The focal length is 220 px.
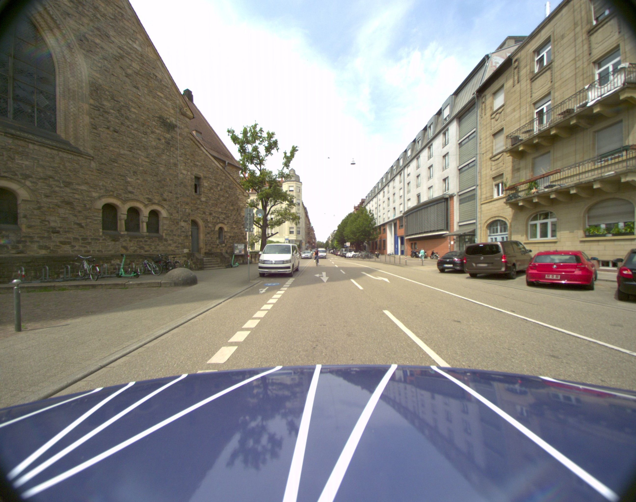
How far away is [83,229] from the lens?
10.5 metres

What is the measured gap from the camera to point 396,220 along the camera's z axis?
44400 millimetres

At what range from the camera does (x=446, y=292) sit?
887cm

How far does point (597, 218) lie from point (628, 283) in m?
8.76

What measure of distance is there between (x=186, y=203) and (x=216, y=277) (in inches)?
243

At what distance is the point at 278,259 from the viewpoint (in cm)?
1207

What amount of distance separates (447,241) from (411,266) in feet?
27.9

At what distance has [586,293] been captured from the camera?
7919 mm

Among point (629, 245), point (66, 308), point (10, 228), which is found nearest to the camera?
point (66, 308)

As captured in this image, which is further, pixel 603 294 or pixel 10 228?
pixel 10 228

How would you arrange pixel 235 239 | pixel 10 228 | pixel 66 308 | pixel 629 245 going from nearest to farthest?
pixel 66 308, pixel 10 228, pixel 629 245, pixel 235 239

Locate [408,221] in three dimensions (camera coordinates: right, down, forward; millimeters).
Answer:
(13970, -4906, 34842)

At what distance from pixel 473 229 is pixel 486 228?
1754mm

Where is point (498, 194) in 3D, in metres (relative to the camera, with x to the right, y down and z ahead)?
(15.12, -5.03, 18.86)

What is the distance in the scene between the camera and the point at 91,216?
424 inches

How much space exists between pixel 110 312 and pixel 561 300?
13.5 m

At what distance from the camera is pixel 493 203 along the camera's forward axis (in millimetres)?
18825

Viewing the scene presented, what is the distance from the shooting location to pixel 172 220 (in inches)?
560

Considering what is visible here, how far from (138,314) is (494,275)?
1396cm

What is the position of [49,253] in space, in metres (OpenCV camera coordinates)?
(-11.53, 0.00, 9.53)

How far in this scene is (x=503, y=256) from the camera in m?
10.4

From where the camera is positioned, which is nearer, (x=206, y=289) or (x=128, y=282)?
(x=206, y=289)

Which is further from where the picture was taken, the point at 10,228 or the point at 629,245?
the point at 629,245
